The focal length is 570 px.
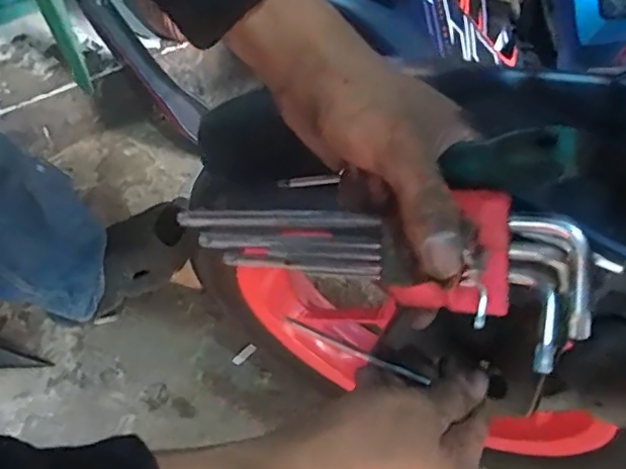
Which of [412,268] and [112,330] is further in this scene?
[112,330]

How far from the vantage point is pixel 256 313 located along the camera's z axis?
0.635 meters

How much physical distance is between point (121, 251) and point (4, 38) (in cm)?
48.8

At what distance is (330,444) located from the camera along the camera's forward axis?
0.258 meters

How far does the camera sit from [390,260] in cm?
25.2

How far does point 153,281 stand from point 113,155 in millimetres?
300

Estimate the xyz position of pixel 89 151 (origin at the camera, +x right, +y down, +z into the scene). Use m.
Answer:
(-0.378, -0.142, 0.990)

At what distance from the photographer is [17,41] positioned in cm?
96.3

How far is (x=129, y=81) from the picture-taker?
96.6 centimetres

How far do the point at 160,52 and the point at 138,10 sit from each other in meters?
0.071

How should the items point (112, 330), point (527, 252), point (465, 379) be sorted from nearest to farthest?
point (527, 252)
point (465, 379)
point (112, 330)

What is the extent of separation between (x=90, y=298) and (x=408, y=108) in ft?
2.124

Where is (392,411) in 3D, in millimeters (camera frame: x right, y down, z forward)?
(38, 85, 271)

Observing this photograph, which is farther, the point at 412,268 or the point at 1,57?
the point at 1,57

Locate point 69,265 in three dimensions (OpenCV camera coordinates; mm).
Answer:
(-308, 39, 740)

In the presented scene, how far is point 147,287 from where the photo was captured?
31.31 inches

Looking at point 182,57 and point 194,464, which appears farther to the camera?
point 182,57

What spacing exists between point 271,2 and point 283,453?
19.3 cm

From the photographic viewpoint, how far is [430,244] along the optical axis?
22.6 centimetres

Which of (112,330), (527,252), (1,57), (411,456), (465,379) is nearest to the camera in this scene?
(527,252)

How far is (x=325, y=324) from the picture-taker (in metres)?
0.672

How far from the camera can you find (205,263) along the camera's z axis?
61.3 centimetres

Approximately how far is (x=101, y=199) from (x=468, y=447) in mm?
781
